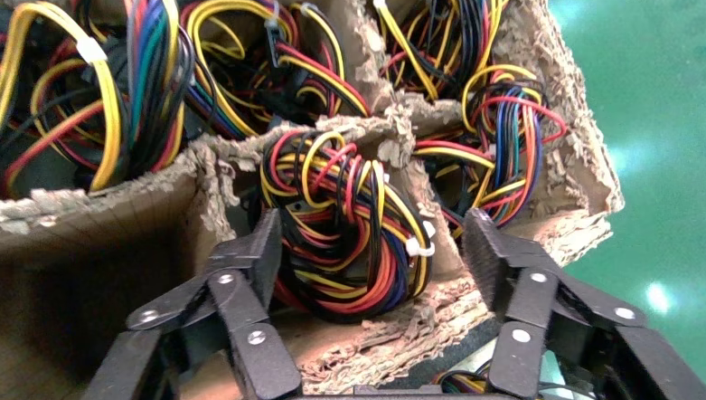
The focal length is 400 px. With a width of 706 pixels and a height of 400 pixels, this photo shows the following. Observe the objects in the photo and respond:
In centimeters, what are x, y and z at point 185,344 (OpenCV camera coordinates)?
(-4.1, 3.5, 9.5)

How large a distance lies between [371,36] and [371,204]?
88 mm

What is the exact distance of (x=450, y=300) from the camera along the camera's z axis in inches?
6.46

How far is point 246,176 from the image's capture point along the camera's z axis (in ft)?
0.534

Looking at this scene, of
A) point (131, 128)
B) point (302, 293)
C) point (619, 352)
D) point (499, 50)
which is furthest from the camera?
point (499, 50)

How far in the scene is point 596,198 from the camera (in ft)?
0.714

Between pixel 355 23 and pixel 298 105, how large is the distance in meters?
0.049

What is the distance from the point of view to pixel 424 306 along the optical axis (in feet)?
0.523

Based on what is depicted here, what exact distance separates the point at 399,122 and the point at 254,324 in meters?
0.124

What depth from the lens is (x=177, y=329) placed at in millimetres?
93

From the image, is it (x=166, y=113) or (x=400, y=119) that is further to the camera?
(x=400, y=119)

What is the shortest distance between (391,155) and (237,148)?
0.073 metres

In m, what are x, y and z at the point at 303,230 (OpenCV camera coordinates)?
(-0.021, 0.013, 0.165)

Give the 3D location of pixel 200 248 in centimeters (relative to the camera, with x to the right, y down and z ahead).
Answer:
(-6.4, 2.0, 16.3)

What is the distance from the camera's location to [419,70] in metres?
0.200

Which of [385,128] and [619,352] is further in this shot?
[385,128]

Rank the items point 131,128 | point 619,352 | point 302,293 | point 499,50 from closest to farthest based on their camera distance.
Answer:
point 619,352 → point 131,128 → point 302,293 → point 499,50

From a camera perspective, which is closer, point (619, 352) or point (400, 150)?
point (619, 352)

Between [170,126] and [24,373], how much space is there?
0.139 metres

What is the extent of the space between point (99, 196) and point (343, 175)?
87 millimetres

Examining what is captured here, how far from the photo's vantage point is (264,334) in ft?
0.279

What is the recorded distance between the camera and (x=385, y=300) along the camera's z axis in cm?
15.6

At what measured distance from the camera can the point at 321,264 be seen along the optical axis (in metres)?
0.167
